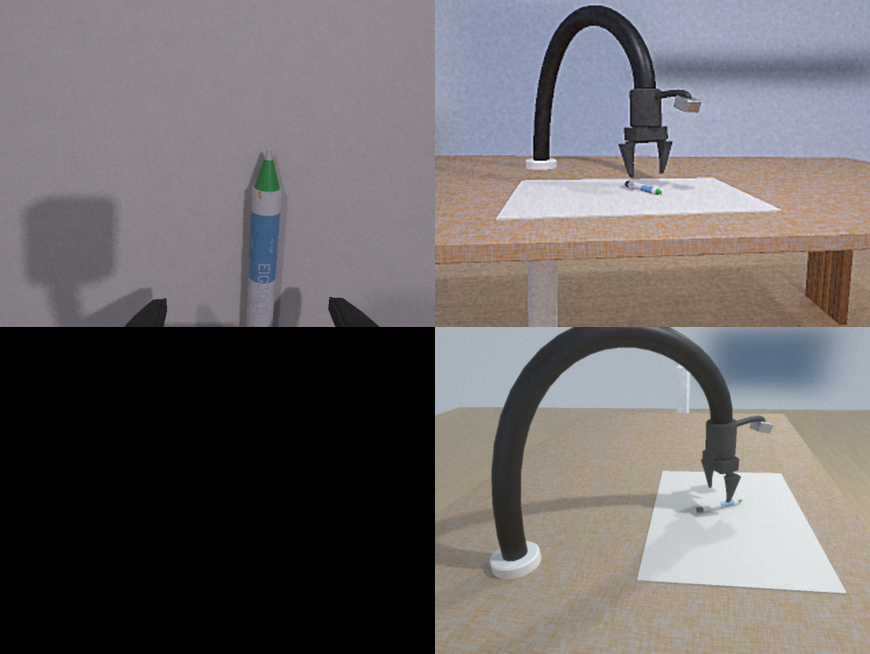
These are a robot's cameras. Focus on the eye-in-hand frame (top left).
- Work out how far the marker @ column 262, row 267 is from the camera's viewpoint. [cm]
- The marker @ column 262, row 267 sits about 17.6 cm away.
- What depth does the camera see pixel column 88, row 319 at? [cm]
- About 20.5 cm from the camera.
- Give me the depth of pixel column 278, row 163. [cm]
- About 17.6 cm.
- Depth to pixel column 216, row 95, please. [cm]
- The camera is 16.9 cm from pixel column 216, row 95.
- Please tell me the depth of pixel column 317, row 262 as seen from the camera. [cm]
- 19.0 cm.
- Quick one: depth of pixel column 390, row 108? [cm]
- About 16.7 cm from the camera.
